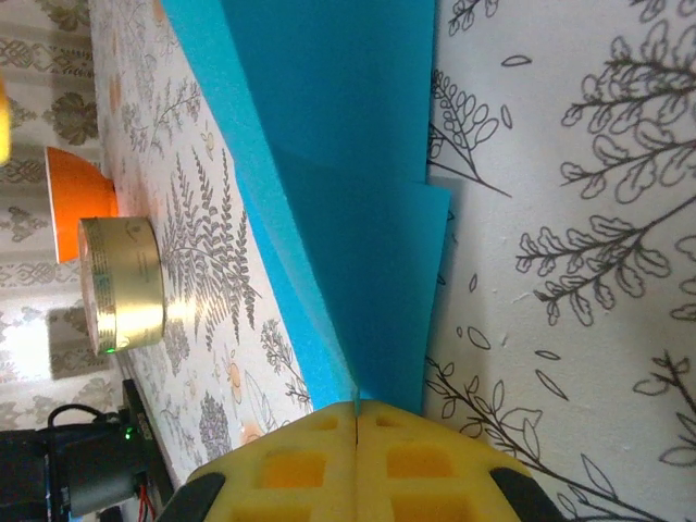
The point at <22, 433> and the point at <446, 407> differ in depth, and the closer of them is the point at <446, 407>.
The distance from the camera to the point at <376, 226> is 8.3 centimeters.
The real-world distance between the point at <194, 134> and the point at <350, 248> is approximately 14.8 centimeters.
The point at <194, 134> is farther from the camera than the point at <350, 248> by 11.5 centimeters.
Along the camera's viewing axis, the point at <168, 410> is 31.6 centimeters out.
